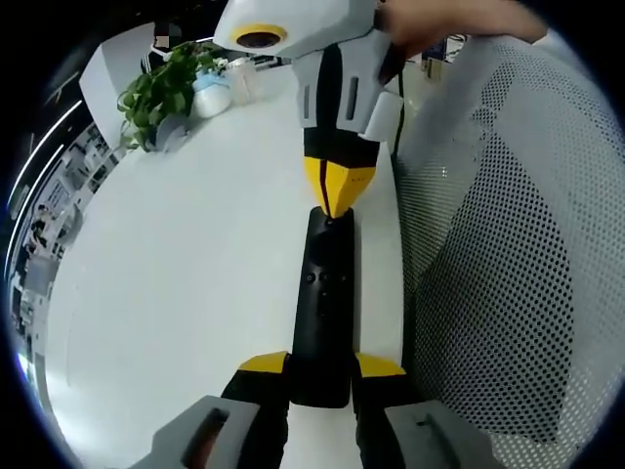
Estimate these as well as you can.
What depth would a depth sensor at the camera report for the remote control at <321, 303>? Answer in a sentence.
I'd estimate 13.2 centimetres.
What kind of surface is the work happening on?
A smooth white tabletop
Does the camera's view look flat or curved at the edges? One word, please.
Curved
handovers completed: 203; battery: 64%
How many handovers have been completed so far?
So far, 203 handovers have been completed.
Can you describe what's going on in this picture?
A gripper with yellow-tipped jaws is holding one end of a long black object that looks like a remote control, while another yellow-tipped gripper touches its other end. They are over a white table with a leafy green plant and some small containers toward the back. A grey mesh material takes up the right side, and part of a larger room shows on the left.
